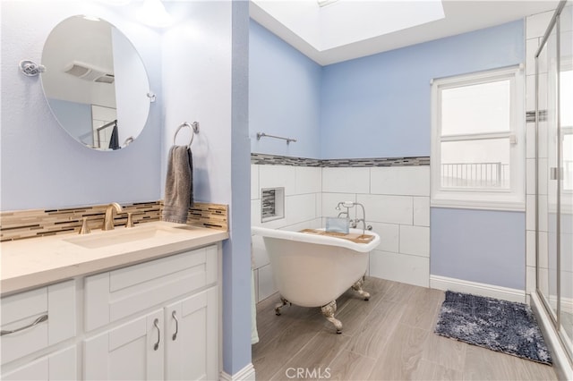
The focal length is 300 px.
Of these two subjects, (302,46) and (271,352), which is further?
(302,46)

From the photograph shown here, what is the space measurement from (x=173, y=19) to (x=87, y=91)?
683 millimetres

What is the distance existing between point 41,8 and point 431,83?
3063 mm

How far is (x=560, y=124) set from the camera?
1.89 m

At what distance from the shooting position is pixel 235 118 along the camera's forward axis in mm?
1558

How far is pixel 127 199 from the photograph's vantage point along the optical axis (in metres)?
1.75

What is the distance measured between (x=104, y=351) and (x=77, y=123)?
1.09m

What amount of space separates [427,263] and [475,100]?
66.2 inches

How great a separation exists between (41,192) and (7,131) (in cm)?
29

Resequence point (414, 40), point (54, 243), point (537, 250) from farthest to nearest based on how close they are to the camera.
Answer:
point (414, 40) > point (537, 250) > point (54, 243)

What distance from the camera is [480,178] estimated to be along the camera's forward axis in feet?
9.55

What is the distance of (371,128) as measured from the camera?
3.34 m

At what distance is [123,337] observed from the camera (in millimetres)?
1160

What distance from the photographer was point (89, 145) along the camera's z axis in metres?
1.56

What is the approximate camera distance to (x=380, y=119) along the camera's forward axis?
329cm

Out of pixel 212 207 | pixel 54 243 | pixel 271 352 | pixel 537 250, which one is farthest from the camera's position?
pixel 537 250

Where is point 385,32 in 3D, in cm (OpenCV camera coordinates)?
(94, -150, 285)

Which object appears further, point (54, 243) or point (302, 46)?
point (302, 46)

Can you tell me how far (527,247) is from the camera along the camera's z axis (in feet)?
8.57

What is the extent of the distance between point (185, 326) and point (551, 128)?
264cm

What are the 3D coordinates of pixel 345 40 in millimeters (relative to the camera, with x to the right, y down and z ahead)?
(600, -1533, 3072)

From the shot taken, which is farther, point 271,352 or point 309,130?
point 309,130

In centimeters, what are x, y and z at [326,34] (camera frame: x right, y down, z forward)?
(42, -166, 318)
